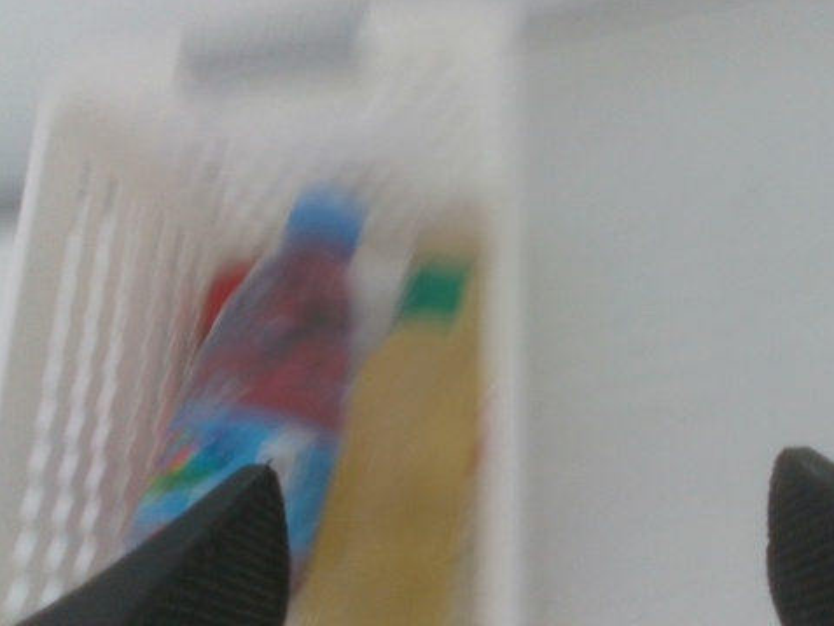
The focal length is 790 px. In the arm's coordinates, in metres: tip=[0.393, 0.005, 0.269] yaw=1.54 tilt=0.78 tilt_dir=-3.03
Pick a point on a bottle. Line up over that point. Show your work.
Bottle: at (285, 387)
Going straight down, the gripper lands at: (608, 589)
Error right in the picture: about -0.114 m
Error up in the picture: about 0.075 m
Picture right, in the arm's axes = (cos(yaw), sin(yaw)) = (cos(1.54), sin(1.54)) = (0.031, 1.000)
Picture up, in the arm's axes = (-sin(yaw), cos(yaw)) = (-1.000, 0.031)
Move = error right * picture right + error up * picture up = -0.114 * (0.031, 1.000) + 0.075 * (-1.000, 0.031) = (-0.079, -0.112) m
Goal = tip + move = (0.393, 0.005) + (-0.079, -0.112) = (0.314, -0.107) m
Length of the move = sqrt((-0.079)^2 + (-0.112)^2) = 0.137 m
Lined up before the move (within 0.02 m)? 0.137 >= 0.02, so no
